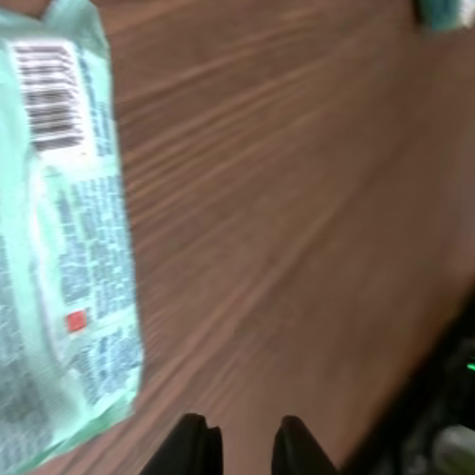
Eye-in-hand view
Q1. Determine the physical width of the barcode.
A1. 1.4 centimeters

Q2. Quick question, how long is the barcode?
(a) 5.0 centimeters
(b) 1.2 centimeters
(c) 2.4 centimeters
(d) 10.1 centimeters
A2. c

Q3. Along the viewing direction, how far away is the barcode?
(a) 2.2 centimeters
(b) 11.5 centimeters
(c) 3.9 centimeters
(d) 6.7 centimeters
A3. b

